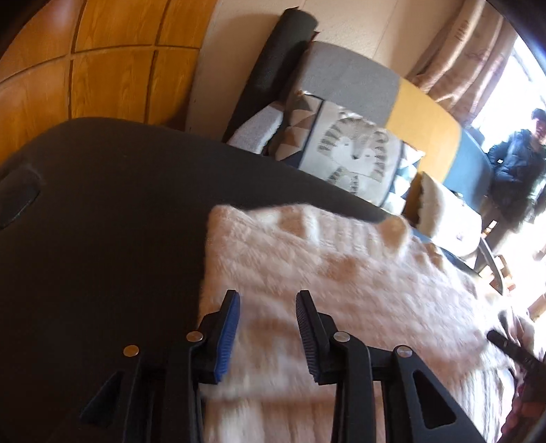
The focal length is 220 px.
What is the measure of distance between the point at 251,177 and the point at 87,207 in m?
0.205

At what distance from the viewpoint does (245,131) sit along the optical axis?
1.404 ft

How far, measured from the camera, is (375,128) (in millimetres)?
640

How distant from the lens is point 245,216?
0.571ft

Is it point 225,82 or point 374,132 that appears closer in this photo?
point 374,132

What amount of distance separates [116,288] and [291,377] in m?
0.136

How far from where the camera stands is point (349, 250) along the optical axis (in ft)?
0.634

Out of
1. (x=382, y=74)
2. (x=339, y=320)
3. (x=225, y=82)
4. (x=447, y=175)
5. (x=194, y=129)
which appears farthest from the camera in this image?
(x=194, y=129)

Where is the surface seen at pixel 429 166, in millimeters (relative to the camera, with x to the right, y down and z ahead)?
(666, -250, 719)

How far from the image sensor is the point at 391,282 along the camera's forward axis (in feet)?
0.567

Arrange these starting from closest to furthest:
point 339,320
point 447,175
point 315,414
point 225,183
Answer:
point 315,414
point 339,320
point 225,183
point 447,175

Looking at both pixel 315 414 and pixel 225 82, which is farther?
pixel 225 82

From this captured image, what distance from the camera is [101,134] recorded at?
0.266m

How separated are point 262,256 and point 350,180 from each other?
23.69 inches

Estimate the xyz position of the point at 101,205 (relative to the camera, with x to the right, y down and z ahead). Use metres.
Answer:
(-0.177, -0.020, 0.170)

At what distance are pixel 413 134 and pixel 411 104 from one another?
0.423 ft

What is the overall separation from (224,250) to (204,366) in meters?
0.090

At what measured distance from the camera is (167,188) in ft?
0.711

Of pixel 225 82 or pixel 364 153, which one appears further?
pixel 225 82

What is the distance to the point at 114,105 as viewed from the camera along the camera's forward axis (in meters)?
0.495

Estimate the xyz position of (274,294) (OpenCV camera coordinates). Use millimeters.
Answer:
(1, 47, 133)

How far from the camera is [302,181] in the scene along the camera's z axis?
312 mm

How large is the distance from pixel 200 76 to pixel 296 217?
1.131m
